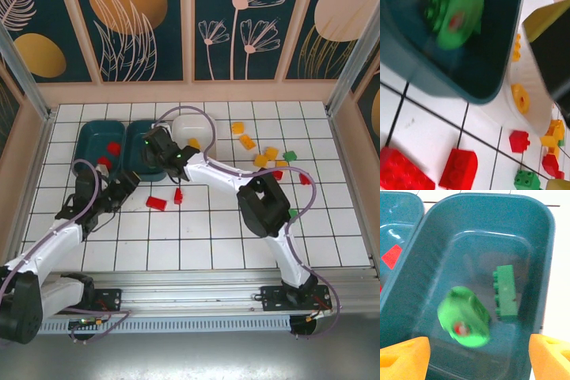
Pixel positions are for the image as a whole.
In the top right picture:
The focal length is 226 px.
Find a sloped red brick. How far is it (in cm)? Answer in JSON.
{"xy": [459, 170], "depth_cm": 25.0}
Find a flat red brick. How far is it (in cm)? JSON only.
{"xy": [400, 177], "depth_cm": 19.0}
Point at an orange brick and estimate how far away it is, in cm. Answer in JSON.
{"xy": [519, 96], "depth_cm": 34.5}
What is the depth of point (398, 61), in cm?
16.7
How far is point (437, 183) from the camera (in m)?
0.252
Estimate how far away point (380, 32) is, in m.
0.142
